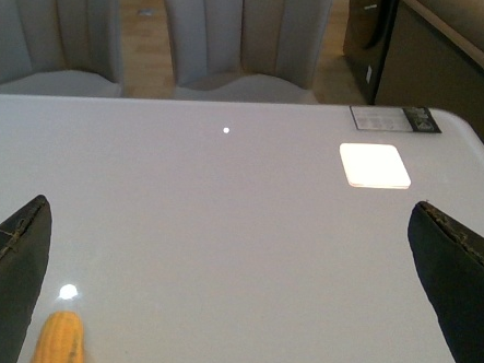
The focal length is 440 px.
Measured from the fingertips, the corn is 35.1 centimetres away.
